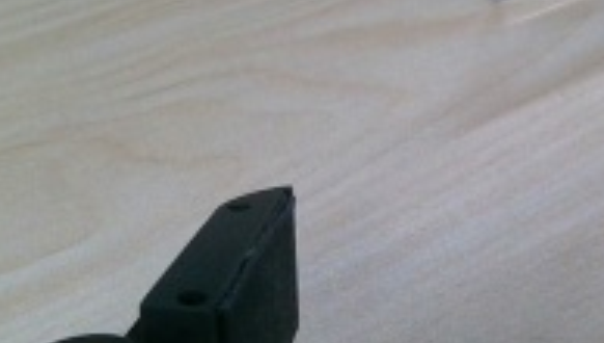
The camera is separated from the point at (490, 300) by 12.6 cm.
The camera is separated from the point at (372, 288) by 13.1 cm.
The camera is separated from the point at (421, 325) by 12.5 cm.
